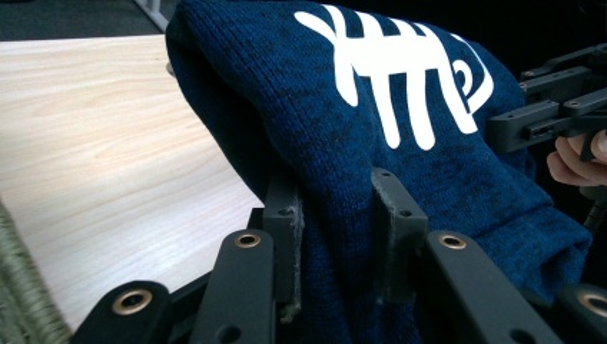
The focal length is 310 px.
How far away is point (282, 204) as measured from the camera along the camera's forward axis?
80mm

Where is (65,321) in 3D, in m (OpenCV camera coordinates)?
(-0.156, 0.098, 0.202)

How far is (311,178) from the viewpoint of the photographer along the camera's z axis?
8.4 centimetres

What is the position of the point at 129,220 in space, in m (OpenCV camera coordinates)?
(-0.148, 0.041, 0.263)

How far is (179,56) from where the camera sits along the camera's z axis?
0.305ft

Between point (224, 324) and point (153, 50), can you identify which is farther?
point (153, 50)

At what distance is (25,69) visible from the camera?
31.7 cm

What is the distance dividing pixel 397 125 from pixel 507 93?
11.3 cm

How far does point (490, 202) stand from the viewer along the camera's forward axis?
0.478ft

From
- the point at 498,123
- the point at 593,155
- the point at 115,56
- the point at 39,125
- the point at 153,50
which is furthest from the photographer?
the point at 153,50

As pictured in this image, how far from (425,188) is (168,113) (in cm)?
31.8

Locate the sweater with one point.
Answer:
[372, 144]

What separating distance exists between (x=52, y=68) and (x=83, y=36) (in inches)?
54.84

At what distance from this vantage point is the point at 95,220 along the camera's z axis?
0.827ft

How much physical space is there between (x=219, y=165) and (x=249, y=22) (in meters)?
0.273

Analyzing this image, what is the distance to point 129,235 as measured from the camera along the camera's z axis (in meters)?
0.256

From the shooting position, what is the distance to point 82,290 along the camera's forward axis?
8.60 inches

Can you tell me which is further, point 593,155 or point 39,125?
point 39,125
